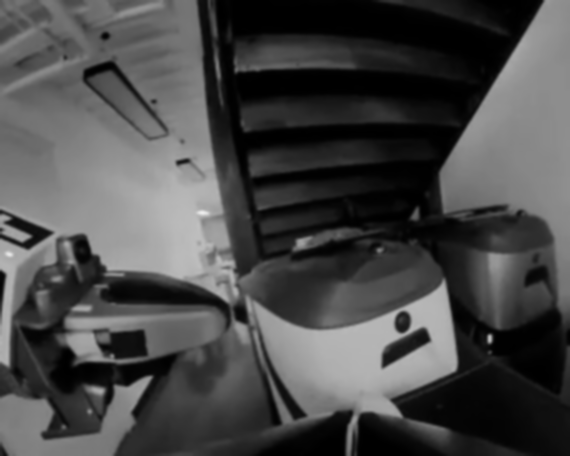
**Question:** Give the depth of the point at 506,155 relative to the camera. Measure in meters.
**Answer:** 1.070 m

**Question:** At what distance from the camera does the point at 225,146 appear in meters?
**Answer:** 1.665 m

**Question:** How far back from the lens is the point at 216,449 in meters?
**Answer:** 0.059 m

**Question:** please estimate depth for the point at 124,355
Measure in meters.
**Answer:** 0.151 m

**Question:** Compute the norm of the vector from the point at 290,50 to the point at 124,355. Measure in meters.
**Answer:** 1.119 m

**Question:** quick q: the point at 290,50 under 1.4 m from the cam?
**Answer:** Yes

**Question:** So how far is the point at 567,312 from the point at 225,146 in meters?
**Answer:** 2.044 m

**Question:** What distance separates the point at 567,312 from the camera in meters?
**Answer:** 0.761 m

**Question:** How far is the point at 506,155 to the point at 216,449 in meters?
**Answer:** 1.565 m

